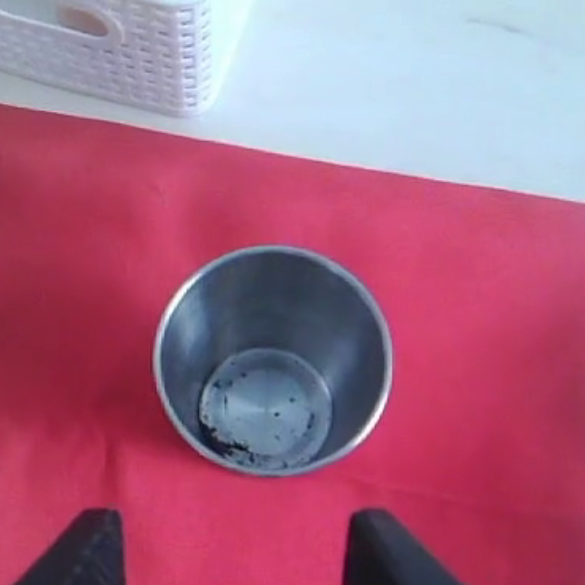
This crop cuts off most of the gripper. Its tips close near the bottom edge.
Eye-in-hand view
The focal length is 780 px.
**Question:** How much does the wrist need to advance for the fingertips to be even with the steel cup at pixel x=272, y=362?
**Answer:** roughly 8.1 inches

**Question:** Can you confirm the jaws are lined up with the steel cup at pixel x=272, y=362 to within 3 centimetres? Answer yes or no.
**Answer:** no

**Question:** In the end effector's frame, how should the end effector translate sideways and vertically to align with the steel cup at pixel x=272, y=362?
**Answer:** right by 0.7 inches and down by 1.9 inches

